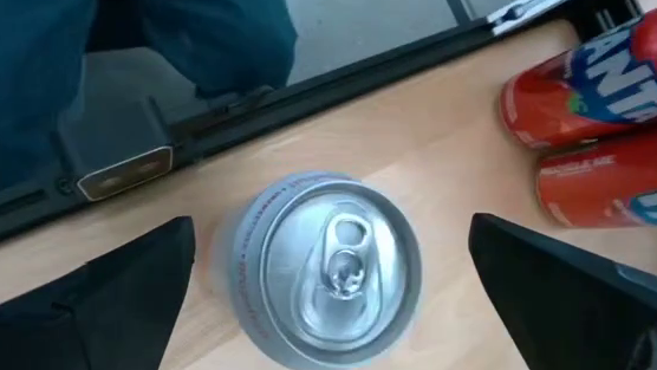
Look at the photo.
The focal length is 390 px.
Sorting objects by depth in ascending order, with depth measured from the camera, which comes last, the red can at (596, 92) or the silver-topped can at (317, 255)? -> the red can
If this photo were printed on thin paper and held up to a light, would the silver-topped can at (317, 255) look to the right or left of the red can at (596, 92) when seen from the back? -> right
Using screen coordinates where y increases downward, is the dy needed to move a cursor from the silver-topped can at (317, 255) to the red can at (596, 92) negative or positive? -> negative
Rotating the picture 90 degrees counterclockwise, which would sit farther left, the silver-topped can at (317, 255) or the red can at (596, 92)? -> the red can
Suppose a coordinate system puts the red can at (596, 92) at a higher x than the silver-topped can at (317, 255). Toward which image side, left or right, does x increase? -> right
